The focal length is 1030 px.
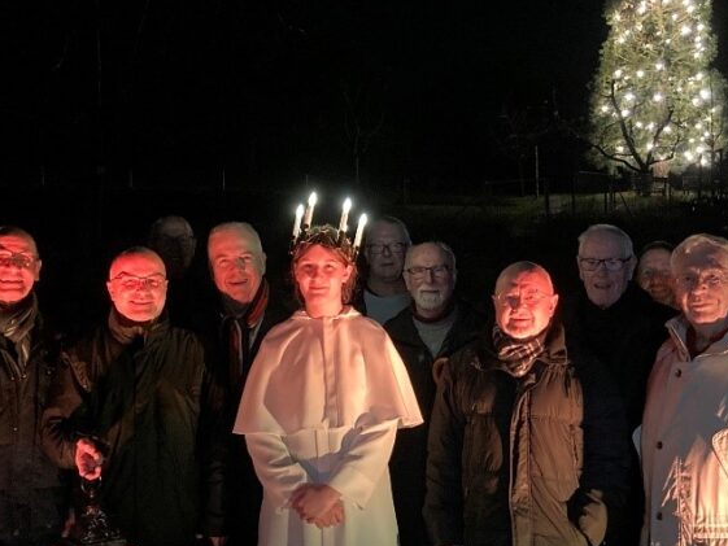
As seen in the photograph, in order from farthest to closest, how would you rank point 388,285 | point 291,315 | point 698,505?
point 388,285
point 291,315
point 698,505

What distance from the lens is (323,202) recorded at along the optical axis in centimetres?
2871

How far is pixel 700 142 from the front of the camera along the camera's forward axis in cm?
3103

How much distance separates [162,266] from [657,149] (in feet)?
94.0

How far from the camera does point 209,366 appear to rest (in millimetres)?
4878

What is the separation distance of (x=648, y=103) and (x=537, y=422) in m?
28.9

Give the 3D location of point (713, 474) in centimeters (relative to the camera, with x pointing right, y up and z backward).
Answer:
(133, -77, -389)

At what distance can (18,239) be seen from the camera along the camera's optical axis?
15.3ft

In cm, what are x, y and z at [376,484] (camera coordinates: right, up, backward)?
(6, -94, -452)

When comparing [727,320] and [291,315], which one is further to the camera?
[291,315]

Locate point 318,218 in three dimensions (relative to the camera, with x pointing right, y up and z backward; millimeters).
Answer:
(-957, 1147, -21763)

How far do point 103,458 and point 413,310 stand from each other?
6.41ft

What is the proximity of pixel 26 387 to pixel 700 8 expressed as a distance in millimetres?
30411

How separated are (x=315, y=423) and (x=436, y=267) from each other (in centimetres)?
131

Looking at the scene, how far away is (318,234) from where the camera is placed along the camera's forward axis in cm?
470

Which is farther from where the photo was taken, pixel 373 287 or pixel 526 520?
pixel 373 287

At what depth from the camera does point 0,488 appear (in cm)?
454

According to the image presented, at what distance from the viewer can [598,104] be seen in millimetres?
32598

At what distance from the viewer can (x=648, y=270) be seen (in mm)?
5854

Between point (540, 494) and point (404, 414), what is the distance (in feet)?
2.43

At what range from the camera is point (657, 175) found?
32.4 m

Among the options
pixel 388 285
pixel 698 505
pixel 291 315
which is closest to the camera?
pixel 698 505

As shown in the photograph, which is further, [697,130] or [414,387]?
[697,130]
